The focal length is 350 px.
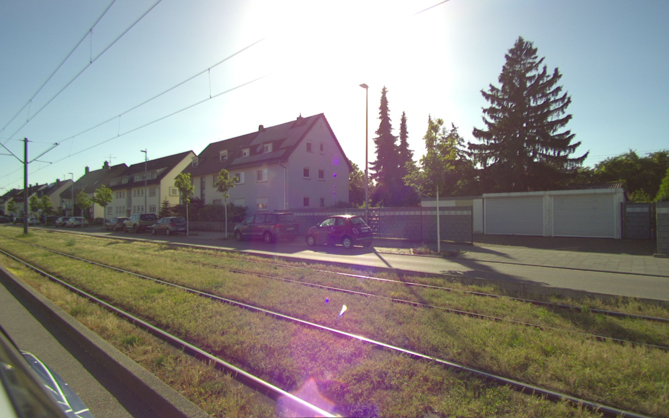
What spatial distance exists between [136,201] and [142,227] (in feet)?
98.0

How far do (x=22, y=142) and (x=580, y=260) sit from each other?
34.5 m

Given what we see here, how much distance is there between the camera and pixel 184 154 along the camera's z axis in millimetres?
56340

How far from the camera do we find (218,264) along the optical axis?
11.1 m

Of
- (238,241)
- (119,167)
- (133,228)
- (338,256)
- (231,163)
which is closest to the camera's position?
(338,256)

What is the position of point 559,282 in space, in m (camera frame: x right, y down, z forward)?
(5.21, 1.65, 7.89)

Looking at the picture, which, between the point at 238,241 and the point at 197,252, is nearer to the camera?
the point at 197,252

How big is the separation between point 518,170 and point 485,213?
17339 mm

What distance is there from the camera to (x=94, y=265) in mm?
11265

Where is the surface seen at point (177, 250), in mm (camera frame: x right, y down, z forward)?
(-6832, 1880, 15597)

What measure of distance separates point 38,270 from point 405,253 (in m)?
12.5

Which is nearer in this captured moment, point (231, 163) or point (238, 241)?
point (238, 241)

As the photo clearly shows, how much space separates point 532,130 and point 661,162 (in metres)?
19.8

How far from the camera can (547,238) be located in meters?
17.3

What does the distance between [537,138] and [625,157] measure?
2027cm

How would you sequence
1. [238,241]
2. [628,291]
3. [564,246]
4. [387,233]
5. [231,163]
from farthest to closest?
[231,163] → [238,241] → [387,233] → [564,246] → [628,291]

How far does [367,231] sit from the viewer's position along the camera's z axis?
1587 centimetres

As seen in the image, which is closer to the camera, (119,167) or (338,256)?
(338,256)

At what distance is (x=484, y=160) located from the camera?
36.9 meters

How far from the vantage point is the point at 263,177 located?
117 ft

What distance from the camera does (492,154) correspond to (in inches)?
1430

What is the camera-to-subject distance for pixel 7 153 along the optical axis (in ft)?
81.5

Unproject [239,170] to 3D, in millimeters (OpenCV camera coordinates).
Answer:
(-9670, -3908, 37388)
